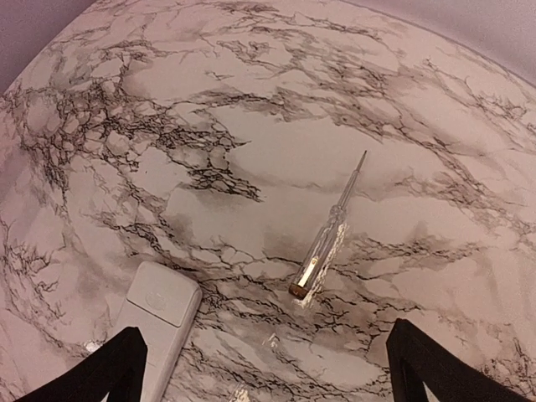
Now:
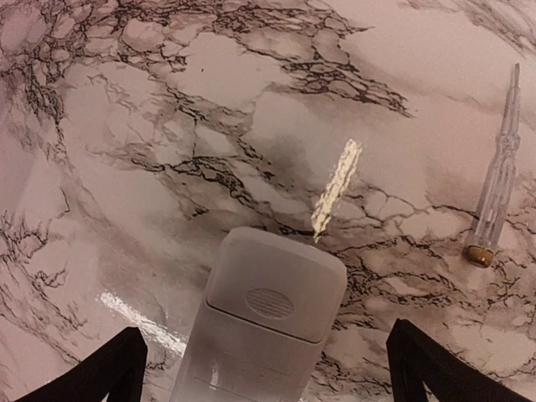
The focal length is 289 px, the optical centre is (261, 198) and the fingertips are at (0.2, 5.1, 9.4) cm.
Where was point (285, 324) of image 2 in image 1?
[162, 314]
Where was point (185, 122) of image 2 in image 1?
[133, 203]
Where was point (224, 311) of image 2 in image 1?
[134, 304]
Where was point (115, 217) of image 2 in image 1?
[91, 252]
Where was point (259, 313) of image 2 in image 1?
[150, 306]
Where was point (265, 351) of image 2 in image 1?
[152, 329]
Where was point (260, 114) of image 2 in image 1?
[171, 201]
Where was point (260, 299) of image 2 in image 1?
[151, 298]
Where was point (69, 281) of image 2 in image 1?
[59, 288]
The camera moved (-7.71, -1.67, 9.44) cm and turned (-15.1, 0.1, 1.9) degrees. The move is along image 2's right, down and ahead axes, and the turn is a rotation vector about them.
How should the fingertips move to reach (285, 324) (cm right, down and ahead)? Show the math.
In image 1: (162, 314)
Lens distortion: too large to triangulate
Depth by eye ≈ 10.5 cm
Right of the camera ≈ 0.9 cm
Down from the camera ≈ 4.9 cm
From the fingertips = (right, down, depth) - fingertips = (0.9, 4.9, 10.5) - (0.2, 5.1, 9.4) = (0.7, -0.2, 1.1) cm
Is that point where the fingertips would close? maybe
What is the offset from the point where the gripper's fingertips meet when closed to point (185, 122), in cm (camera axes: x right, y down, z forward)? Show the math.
In image 1: (133, 203)
Lens distortion: too large to triangulate
Depth by eye ≈ 14.0 cm
Right of the camera ≈ -3.9 cm
Down from the camera ≈ -3.9 cm
From the fingertips = (right, down, depth) - fingertips = (-3.9, -3.9, 14.0) - (0.2, 5.1, 9.4) = (-4.1, -9.0, 4.6) cm
Is that point where the fingertips would close? no
